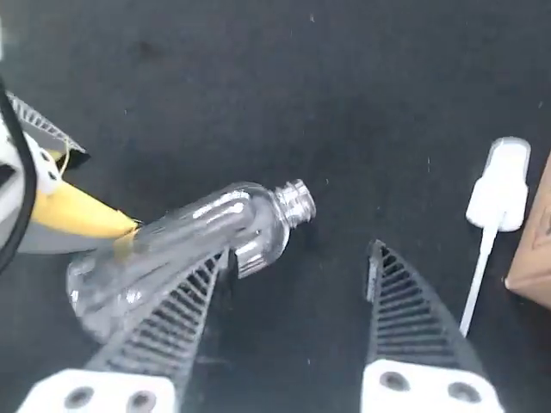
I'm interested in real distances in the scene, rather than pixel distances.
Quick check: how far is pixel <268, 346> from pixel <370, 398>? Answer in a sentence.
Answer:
A string stretched from pixel <268, 346> to pixel <370, 398> would measure 12.2 cm.
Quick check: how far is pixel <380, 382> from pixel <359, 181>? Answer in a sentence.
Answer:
A string stretched from pixel <380, 382> to pixel <359, 181> would measure 14.6 cm.
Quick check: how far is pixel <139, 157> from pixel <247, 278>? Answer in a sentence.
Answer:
A string stretched from pixel <139, 157> to pixel <247, 278> would measure 9.7 cm.
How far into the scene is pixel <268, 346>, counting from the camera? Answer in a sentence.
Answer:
The camera is separated from pixel <268, 346> by 18.8 cm.
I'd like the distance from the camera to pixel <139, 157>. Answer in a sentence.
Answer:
The depth at pixel <139, 157> is 23.0 cm.
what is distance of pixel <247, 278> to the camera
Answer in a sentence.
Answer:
The range from the camera to pixel <247, 278> is 20.1 cm.
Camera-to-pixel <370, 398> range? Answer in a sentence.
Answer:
From the viewpoint of this photo, pixel <370, 398> is 7.3 cm away.
